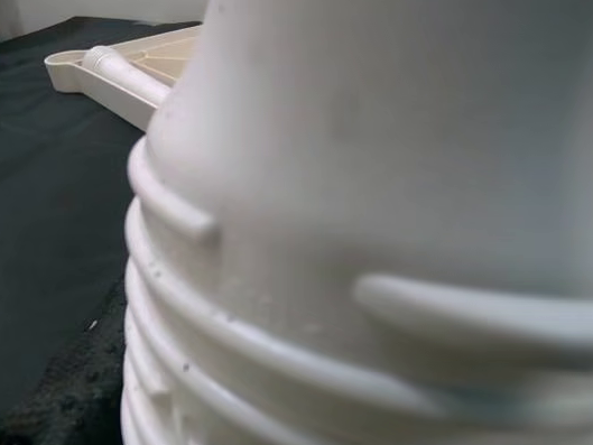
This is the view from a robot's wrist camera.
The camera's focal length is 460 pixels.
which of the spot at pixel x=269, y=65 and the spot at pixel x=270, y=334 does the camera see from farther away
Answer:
spot at pixel x=269, y=65
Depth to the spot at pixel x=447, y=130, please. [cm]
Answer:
7.7
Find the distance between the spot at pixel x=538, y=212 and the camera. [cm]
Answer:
7.7
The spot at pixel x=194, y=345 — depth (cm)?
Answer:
6.7
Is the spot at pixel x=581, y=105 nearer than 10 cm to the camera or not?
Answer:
yep
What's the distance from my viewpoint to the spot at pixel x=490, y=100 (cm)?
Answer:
7.4
